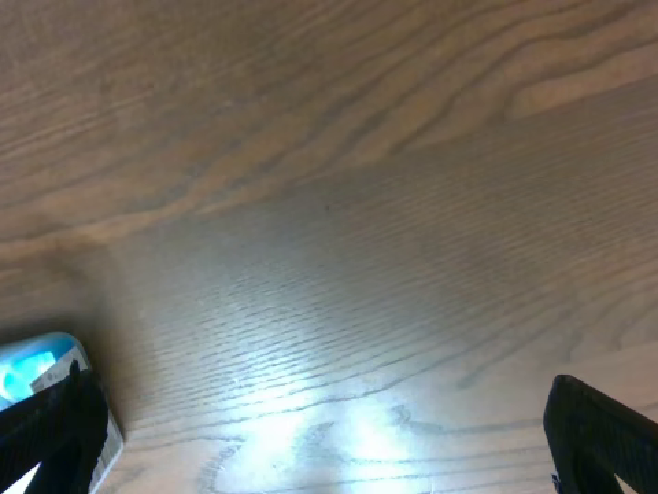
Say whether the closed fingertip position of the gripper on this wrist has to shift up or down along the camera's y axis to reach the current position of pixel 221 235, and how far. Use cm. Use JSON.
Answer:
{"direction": "up", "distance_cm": 4.3}

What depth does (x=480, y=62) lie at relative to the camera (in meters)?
0.281

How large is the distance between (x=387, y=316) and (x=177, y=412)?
0.181 meters

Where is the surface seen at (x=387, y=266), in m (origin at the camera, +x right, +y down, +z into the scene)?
(0.041, 0.014, 0.313)

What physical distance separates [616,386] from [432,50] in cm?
27.2

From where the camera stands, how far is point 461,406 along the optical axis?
1.097 feet

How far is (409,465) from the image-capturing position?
0.348 metres

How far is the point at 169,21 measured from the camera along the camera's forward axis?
28.4cm

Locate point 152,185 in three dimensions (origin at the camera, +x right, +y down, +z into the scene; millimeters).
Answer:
(-123, -42, 308)

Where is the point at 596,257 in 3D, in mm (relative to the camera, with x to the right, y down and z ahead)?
(184, 7, 305)

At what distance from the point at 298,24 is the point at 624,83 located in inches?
8.25

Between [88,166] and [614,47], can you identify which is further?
[88,166]

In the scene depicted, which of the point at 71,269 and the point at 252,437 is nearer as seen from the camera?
the point at 71,269

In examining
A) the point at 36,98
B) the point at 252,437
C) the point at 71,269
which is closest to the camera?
the point at 36,98

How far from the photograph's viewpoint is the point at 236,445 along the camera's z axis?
351mm

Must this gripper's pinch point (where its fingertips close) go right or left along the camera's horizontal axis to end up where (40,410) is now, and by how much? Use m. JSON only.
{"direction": "left", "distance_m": 0.048}

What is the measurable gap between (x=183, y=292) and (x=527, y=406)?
0.269m

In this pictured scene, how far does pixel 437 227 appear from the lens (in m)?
0.305

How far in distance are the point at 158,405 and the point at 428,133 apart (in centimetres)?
28.6

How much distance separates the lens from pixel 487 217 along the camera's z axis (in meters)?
0.302

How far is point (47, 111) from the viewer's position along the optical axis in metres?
0.300

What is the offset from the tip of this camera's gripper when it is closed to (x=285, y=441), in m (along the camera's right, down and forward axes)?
(-0.033, 0.118, 0.253)

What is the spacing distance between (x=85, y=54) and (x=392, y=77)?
0.203 metres

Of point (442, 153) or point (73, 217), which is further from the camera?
point (73, 217)

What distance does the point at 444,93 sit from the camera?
28.6 centimetres

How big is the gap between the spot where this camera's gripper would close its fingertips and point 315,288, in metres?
0.224

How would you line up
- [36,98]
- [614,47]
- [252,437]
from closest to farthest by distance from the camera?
[614,47] → [36,98] → [252,437]
